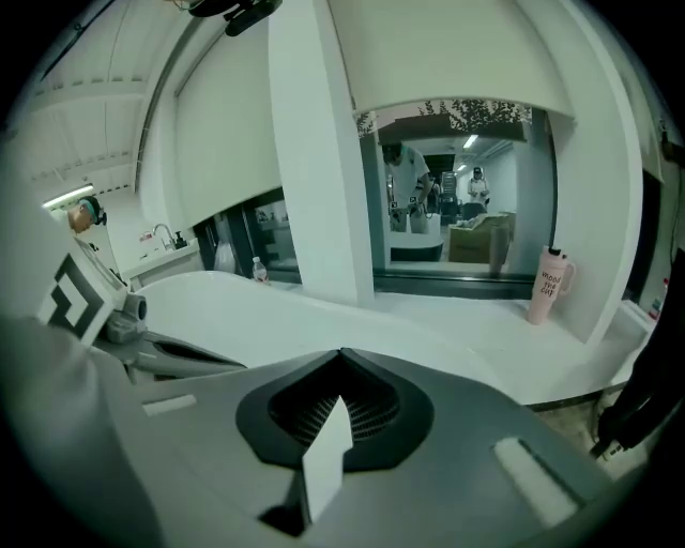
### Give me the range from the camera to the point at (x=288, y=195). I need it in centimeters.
The point at (x=288, y=195) sits 45.2 cm from the camera.

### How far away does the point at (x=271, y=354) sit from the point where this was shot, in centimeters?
The distance from the camera to the point at (x=271, y=354) is 64.5 cm.

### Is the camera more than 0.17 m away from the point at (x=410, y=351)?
Yes

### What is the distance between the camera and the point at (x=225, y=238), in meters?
The range from the camera to the point at (x=225, y=238) is 1.237 m.

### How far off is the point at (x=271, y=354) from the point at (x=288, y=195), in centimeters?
Taking depth into account, the point at (x=288, y=195) and the point at (x=271, y=354) are 65.3 cm apart.

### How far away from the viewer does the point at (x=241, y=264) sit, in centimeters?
Measured from the camera, the point at (x=241, y=264) is 106.8 cm away.

